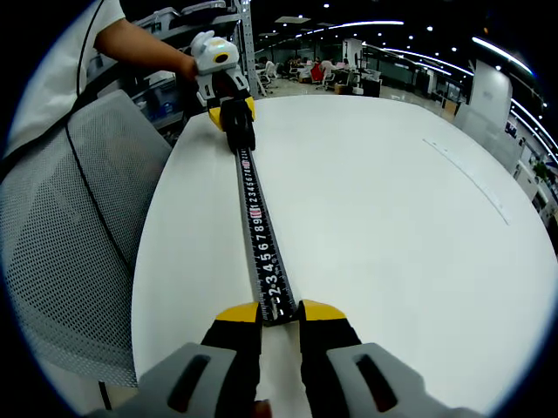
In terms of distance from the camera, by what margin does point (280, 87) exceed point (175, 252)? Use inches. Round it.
146 in.

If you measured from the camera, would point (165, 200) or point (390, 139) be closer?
Point (165, 200).

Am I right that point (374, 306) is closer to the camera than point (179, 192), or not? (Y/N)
Y

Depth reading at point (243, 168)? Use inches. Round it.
Around 9 in.

